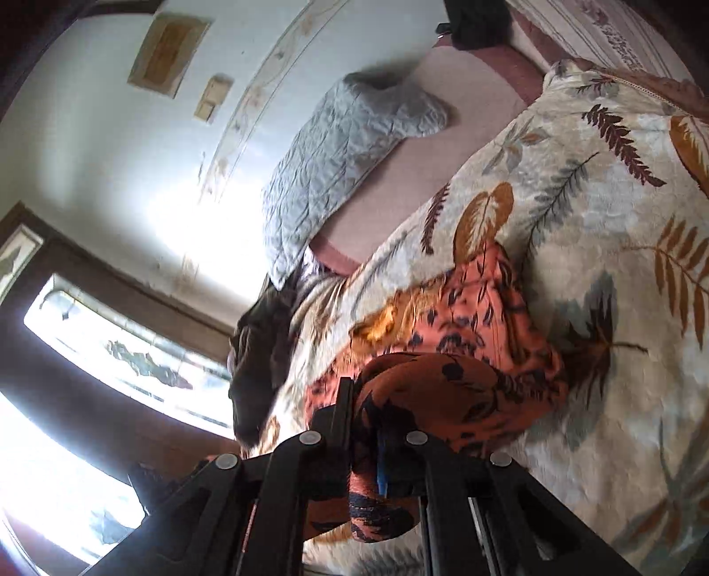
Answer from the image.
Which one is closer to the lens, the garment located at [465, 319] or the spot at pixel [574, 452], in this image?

The spot at pixel [574, 452].

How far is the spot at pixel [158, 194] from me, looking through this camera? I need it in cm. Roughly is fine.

90 cm.

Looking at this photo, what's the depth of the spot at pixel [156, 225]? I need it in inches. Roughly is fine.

40 in.

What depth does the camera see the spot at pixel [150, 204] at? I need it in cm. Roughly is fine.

93 cm.

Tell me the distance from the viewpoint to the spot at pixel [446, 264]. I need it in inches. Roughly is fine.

17 in.

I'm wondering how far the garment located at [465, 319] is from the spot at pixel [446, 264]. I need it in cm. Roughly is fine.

14 cm.

